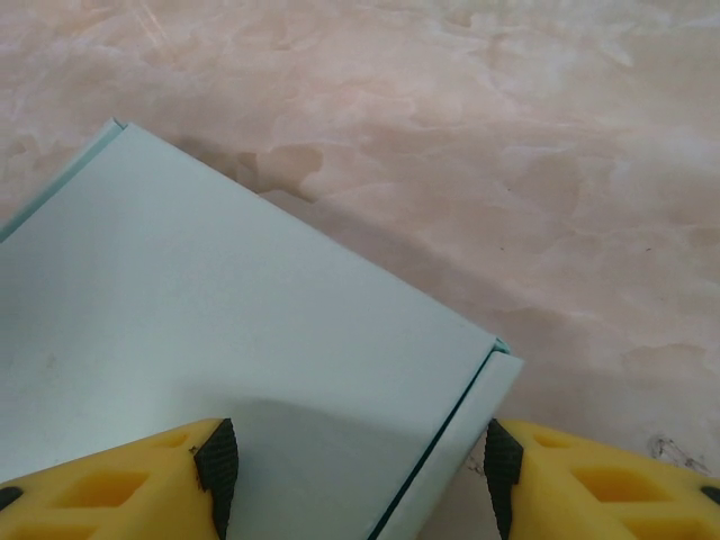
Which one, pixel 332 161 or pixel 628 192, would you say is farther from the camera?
pixel 332 161

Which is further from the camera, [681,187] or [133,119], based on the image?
[133,119]

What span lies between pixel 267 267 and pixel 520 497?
0.249ft

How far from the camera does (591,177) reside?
15.4 centimetres

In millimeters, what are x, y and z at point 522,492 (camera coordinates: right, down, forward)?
(28, 37, 75)

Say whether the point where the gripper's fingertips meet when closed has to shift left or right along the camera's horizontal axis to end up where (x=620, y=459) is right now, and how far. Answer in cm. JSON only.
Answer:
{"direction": "right", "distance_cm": 4.2}

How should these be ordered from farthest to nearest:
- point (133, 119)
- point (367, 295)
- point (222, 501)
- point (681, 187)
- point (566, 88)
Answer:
point (133, 119) > point (566, 88) > point (681, 187) > point (367, 295) > point (222, 501)

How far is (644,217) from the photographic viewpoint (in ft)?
0.471

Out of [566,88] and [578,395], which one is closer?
[578,395]

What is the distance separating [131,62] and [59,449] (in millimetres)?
214

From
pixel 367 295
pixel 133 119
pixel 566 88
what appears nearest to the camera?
pixel 367 295

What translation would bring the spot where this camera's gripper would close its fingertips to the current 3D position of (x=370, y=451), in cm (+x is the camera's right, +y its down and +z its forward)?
(0.2, 0.2, -0.1)

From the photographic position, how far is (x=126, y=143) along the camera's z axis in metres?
0.143

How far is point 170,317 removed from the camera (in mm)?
112

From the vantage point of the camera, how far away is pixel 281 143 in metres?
0.190

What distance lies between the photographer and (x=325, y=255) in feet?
0.372

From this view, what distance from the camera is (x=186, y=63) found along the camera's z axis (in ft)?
0.749

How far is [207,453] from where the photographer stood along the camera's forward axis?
0.078m

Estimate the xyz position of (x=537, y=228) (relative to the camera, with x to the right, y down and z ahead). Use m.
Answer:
(0.060, -0.016, 0.149)

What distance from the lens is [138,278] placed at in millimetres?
118

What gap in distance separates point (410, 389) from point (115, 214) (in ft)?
0.325

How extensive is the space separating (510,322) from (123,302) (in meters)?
0.112

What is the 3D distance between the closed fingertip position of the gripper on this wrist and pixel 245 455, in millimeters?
26

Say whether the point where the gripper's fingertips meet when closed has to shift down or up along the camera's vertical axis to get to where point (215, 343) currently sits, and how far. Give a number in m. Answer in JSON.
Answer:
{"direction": "up", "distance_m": 0.019}

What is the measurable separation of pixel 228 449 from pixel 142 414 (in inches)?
1.09

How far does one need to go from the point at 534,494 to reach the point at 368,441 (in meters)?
0.035

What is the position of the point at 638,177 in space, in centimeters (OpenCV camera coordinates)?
(9.5, -3.3, 15.0)
